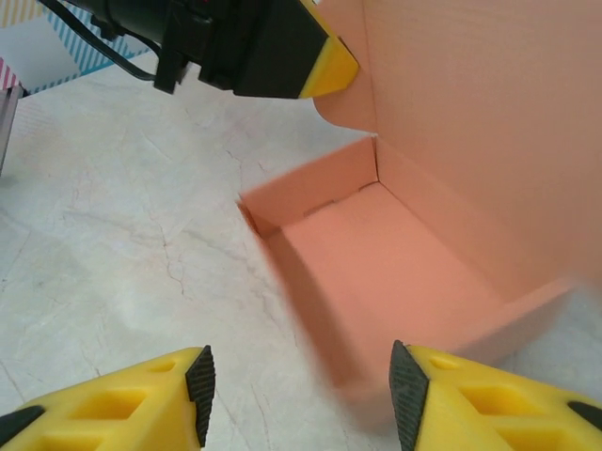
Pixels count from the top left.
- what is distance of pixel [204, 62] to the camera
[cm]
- 18.8 centimetres.
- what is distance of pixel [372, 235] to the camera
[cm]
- 24.8 centimetres.
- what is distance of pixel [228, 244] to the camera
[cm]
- 26.9 centimetres.
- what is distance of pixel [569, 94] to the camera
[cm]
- 11.7 centimetres.
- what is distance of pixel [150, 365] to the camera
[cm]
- 7.8 centimetres.
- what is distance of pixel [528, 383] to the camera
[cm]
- 6.8 centimetres.
